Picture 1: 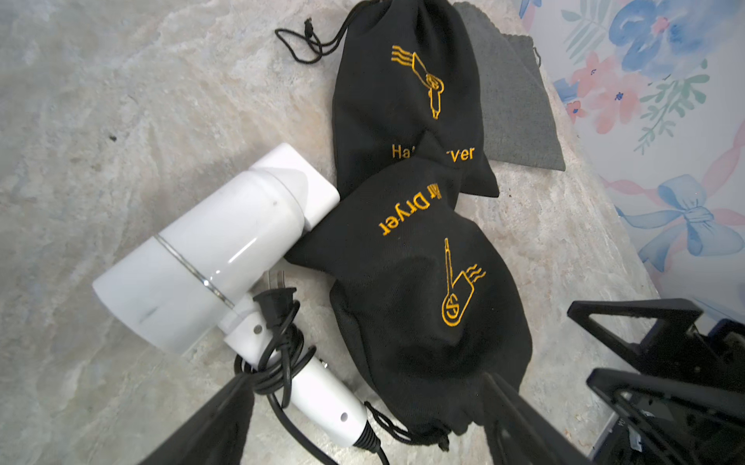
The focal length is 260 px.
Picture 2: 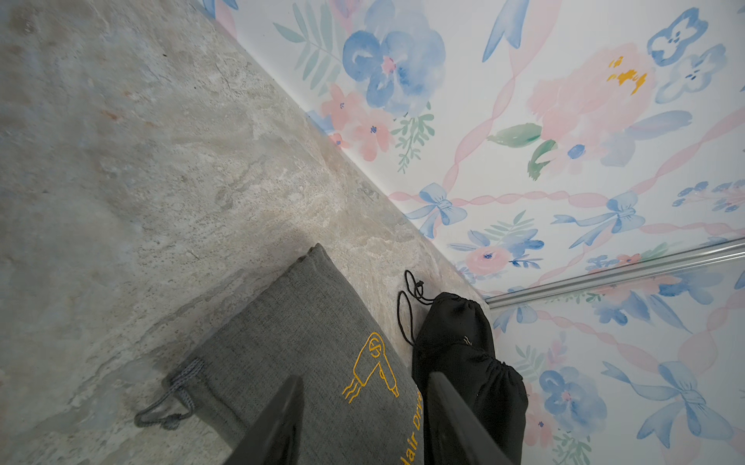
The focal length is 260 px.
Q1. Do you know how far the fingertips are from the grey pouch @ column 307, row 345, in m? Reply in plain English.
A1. The gap is 0.155m.

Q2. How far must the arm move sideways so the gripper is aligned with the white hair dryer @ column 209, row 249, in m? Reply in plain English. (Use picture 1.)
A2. I'd say 0.097m to the left.

